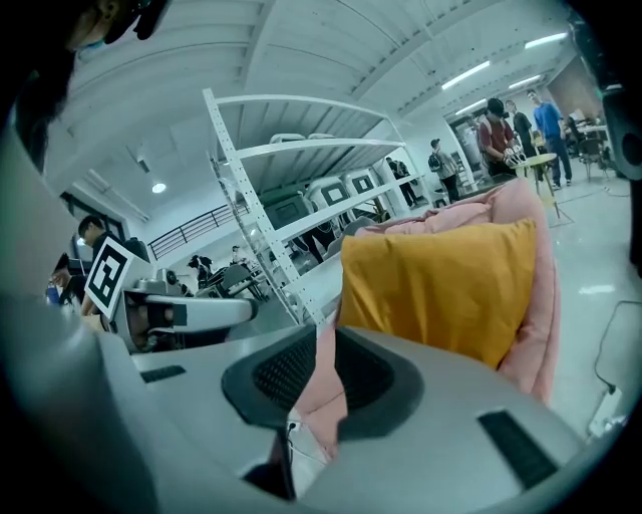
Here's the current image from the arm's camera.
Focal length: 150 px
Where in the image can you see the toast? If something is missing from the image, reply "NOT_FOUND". NOT_FOUND
